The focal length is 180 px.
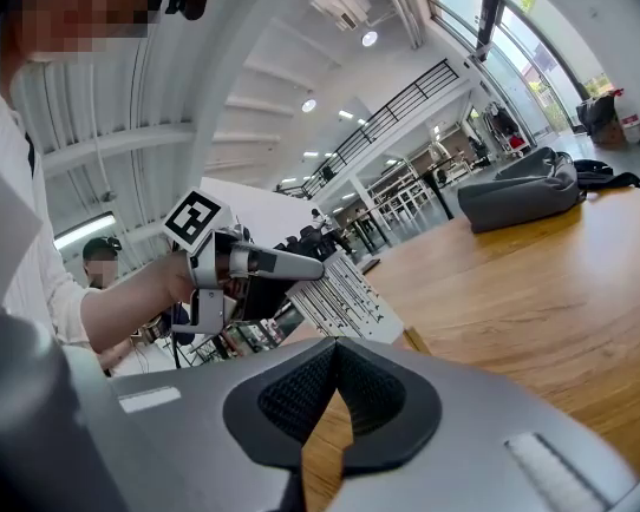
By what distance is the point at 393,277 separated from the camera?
1.728 feet

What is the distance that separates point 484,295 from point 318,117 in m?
6.755

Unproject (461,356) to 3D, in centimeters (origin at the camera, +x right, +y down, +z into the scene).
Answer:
(17.3, 13.0, 16.8)

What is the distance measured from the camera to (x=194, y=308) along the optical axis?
0.576ft

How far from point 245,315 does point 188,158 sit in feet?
7.904

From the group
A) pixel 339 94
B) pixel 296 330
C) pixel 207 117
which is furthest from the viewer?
pixel 339 94

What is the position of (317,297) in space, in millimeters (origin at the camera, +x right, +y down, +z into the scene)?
(-4, 52, 218)

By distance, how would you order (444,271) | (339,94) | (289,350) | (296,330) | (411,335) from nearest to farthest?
1. (289,350)
2. (411,335)
3. (444,271)
4. (296,330)
5. (339,94)

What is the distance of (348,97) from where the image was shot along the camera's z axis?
4394mm

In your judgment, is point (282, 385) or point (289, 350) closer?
point (282, 385)

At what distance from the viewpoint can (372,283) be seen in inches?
23.68

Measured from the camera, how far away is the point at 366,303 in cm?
22.0

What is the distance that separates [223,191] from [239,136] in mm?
2548

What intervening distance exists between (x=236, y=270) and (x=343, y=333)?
0.144 m

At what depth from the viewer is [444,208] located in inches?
57.21

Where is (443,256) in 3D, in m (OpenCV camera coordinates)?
(0.338, 0.004, 0.425)

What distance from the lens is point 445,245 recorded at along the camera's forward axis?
1.535ft

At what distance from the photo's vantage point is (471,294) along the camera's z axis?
24.1 cm

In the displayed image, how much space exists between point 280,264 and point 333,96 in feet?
21.666

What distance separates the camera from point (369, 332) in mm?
214

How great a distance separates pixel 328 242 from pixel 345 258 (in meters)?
3.585

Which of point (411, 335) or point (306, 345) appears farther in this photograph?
point (411, 335)
